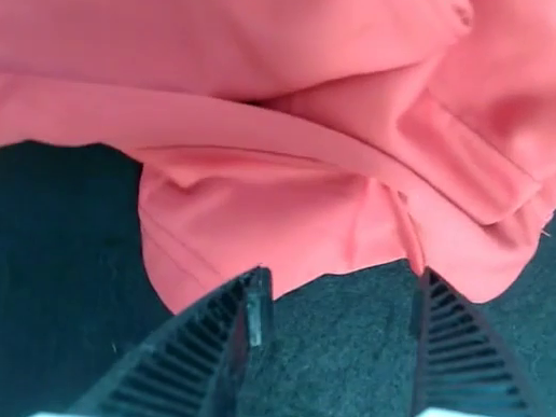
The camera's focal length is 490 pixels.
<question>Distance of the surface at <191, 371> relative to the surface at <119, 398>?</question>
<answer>0.014 m or so.</answer>
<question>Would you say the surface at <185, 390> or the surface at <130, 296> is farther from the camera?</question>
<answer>Farther: the surface at <130, 296></answer>
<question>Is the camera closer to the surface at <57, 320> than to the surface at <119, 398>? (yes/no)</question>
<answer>No.</answer>
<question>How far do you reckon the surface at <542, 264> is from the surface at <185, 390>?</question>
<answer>Approximately 0.166 m.</answer>
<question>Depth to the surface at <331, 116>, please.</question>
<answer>Somewhere near 0.181 m.</answer>
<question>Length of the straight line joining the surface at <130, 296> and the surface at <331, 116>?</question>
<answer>The distance is about 0.104 m.</answer>
